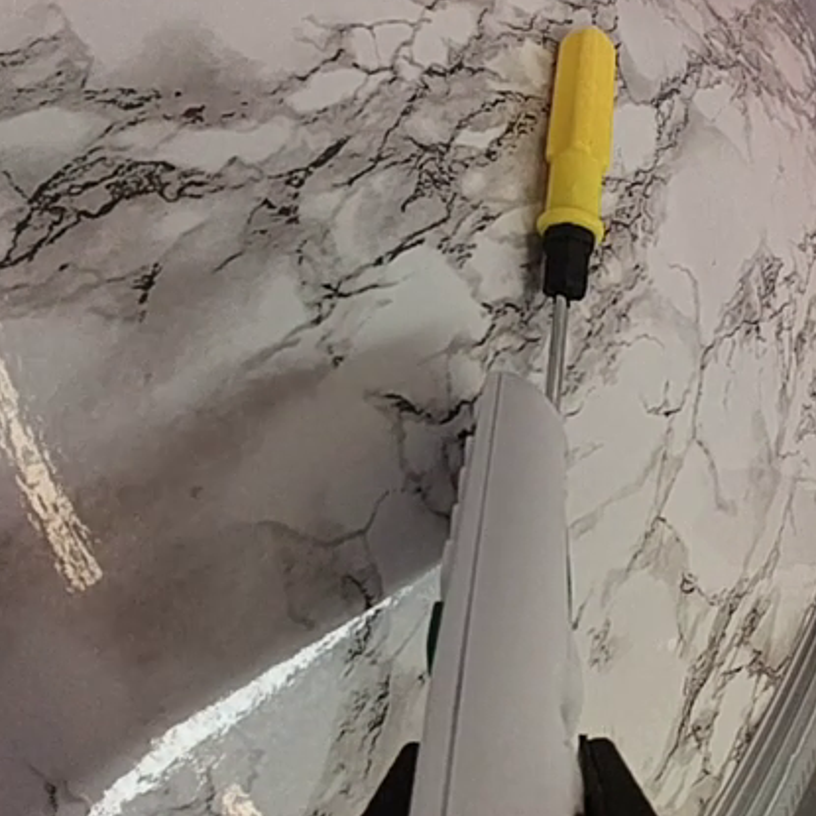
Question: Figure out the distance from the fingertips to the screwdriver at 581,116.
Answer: about 17.1 centimeters

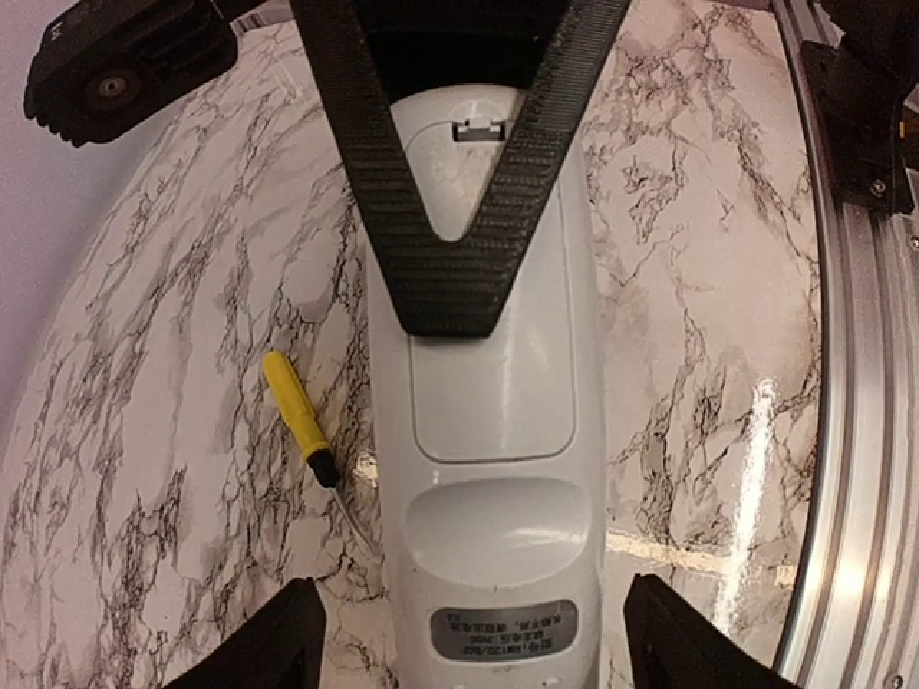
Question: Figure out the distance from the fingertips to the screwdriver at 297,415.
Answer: about 20.8 centimeters

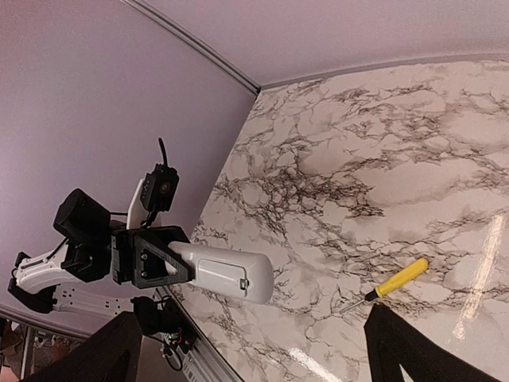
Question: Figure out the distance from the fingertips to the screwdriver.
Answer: about 31.2 centimeters

